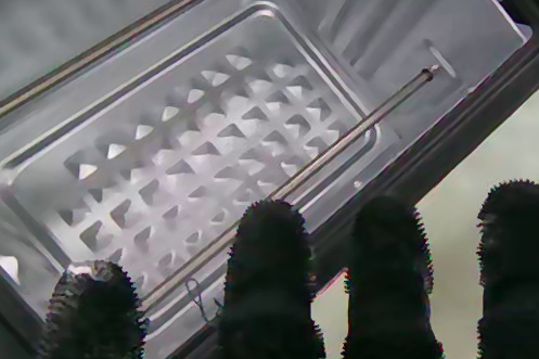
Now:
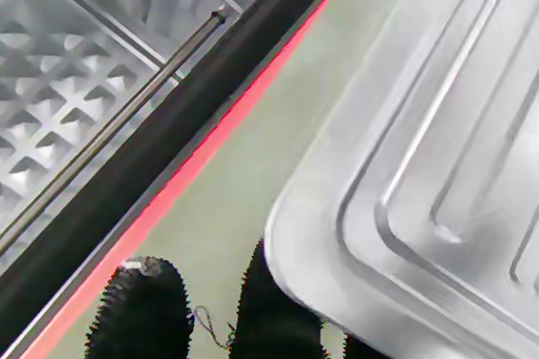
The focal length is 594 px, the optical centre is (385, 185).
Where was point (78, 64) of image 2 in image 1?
[285, 91]
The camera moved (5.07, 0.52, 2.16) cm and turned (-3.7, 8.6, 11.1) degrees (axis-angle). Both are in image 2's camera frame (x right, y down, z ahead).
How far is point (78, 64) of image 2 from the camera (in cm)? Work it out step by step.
Same point in image 1: (285, 91)
Lens distortion: small
With the camera's turn undone = (285, 91) rotated by (3.7, -8.6, -11.1) degrees = (168, 78)
Disparity in x = 168 − 78 = 90 px
Pixels from centre = 168 − 385 = -217 px
Depth = (focal length × move right − pixels from centre × move ahead) / disparity = (594 × 5.07 − (-217) × 2.16) / 90 = (3011.58 − (-468.72)) / 90 = 3480.3 / 90 = 38.7 cm
